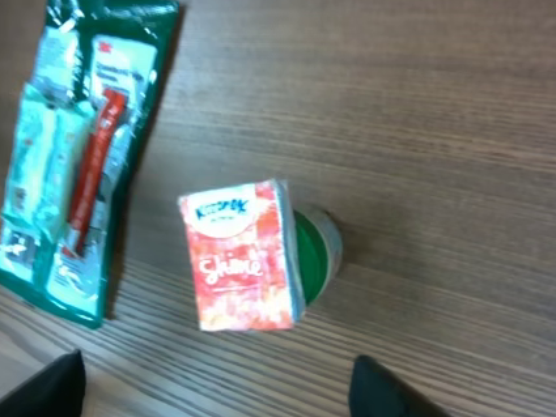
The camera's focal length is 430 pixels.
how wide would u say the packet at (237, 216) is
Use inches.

2.1 inches

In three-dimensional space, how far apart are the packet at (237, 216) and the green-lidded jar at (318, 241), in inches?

2.1 inches

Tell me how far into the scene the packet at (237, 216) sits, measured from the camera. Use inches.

8.3 inches

